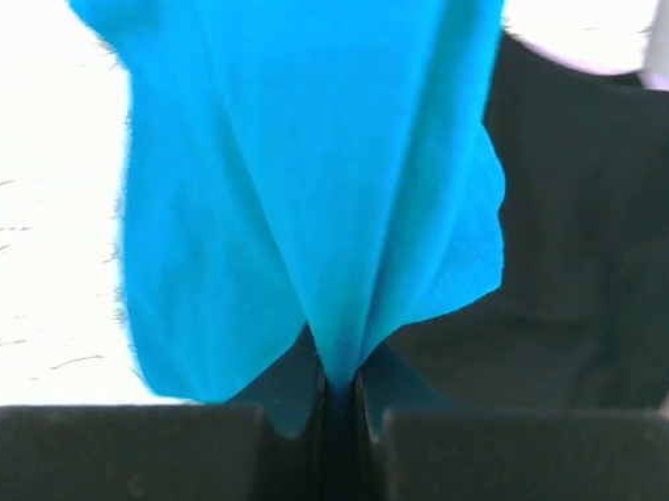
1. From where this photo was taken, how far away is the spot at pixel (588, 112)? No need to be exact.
The depth is 31 centimetres.
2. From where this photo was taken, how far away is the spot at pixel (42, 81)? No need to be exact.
The depth is 24 centimetres.
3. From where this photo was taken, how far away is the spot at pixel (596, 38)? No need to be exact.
The depth is 35 centimetres.
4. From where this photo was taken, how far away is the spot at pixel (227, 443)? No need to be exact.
The depth is 3 centimetres.
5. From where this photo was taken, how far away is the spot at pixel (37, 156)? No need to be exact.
The depth is 25 centimetres.
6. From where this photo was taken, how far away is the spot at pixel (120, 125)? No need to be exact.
The depth is 26 centimetres.
